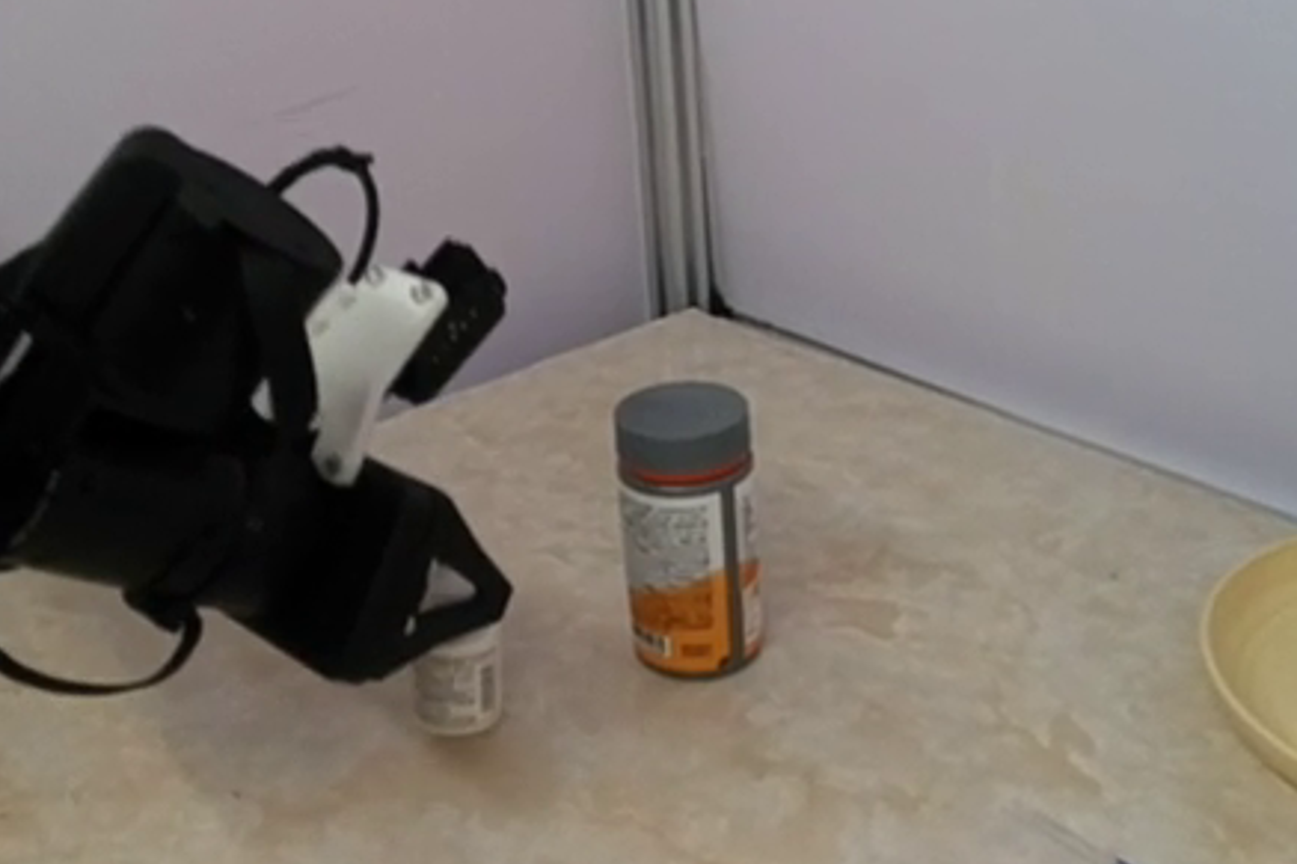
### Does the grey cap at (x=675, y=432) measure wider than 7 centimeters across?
No.

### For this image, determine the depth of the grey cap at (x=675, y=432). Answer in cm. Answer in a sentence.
The grey cap at (x=675, y=432) sits 55.0 centimeters from the camera.

